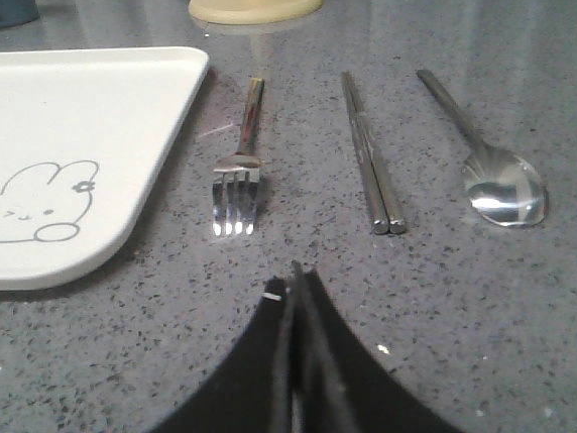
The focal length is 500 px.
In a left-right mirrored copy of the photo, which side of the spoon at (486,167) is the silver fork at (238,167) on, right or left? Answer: right
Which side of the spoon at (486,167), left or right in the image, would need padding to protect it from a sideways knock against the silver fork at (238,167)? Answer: left
